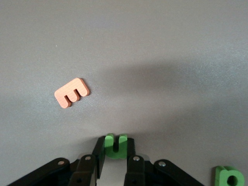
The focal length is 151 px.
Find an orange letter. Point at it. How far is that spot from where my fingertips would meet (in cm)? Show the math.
Where the fingertips would meet: at (115, 151), depth ≈ 16.4 cm
Orange letter: at (72, 93), depth ≈ 15.2 cm
Forward = object depth - fingertip depth = 15.2 - 16.4 = -1.2 cm
Right of the fingertips ≈ -4.4 cm
Down from the fingertips ≈ -6.4 cm
Total distance = sqrt(forward^2 + right^2 + down^2) = sqrt((-1.2)^2 + (-4.4)^2 + (-6.4)^2) = 7.9 cm
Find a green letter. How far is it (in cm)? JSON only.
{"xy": [115, 146], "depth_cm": 15.9}
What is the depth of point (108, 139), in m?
0.152
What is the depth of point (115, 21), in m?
0.153
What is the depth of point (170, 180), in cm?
9.5
